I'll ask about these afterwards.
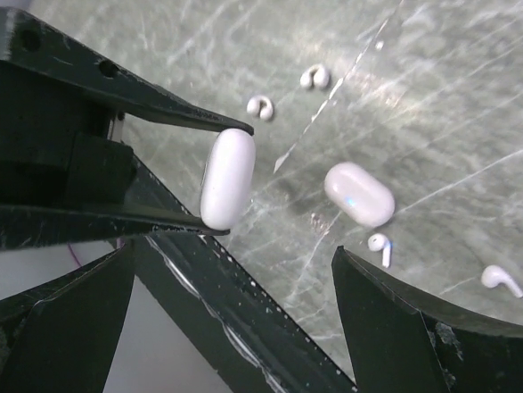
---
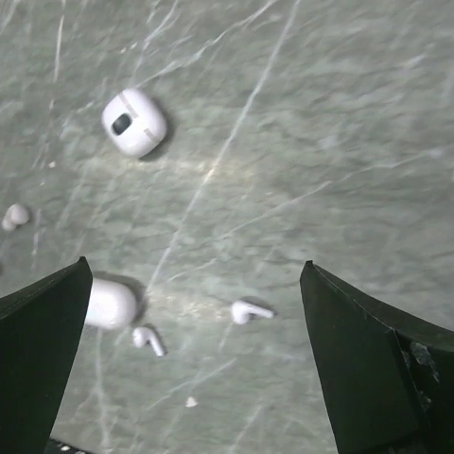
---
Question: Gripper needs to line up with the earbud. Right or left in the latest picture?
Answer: left

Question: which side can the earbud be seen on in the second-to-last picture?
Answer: right

